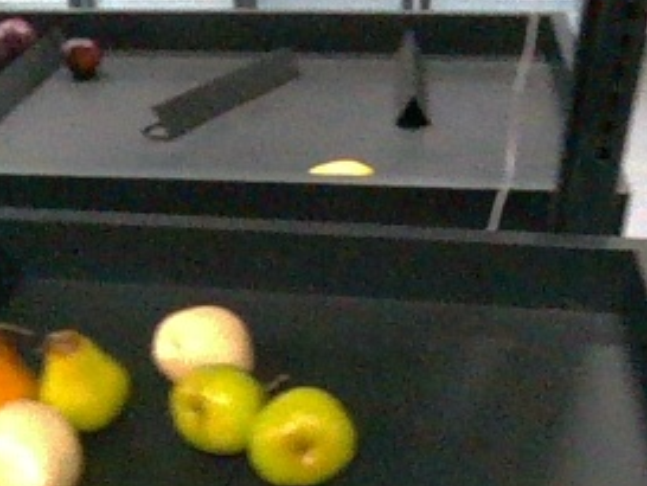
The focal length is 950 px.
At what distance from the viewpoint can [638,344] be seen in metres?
0.86

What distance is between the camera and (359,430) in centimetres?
78.4

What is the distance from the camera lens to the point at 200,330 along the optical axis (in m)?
0.82

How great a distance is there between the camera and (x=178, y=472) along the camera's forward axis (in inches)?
28.83

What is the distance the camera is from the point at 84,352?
0.79 metres

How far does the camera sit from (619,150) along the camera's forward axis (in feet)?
3.12
